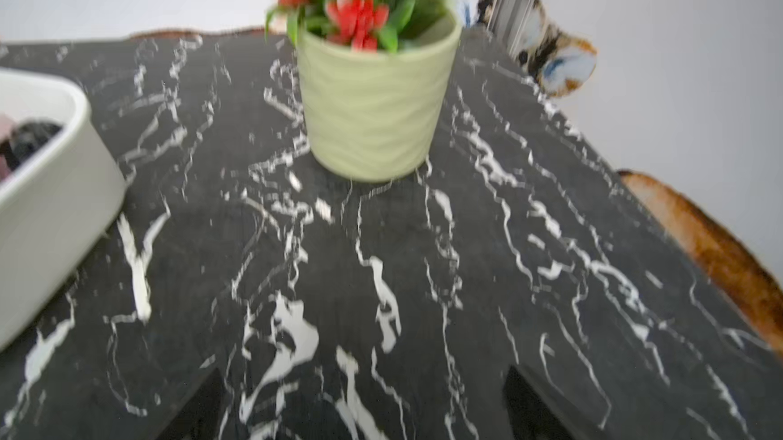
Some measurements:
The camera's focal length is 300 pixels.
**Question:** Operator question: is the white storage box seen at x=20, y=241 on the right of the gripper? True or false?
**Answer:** false

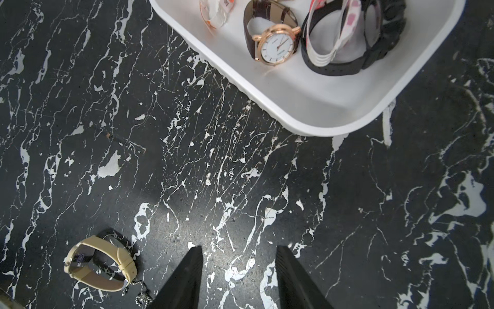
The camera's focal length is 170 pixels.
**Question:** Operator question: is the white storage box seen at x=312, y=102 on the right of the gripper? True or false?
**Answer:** true

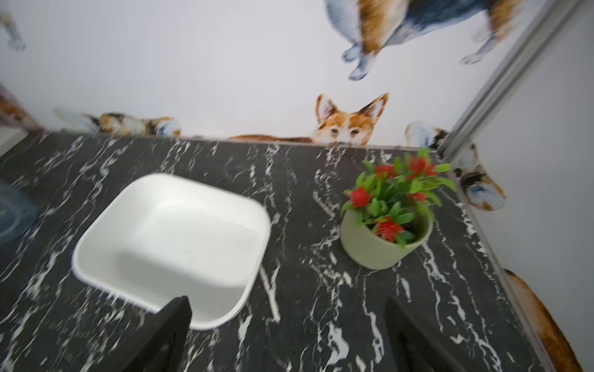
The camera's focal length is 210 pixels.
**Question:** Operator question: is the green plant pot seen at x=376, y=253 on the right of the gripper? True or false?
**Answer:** true

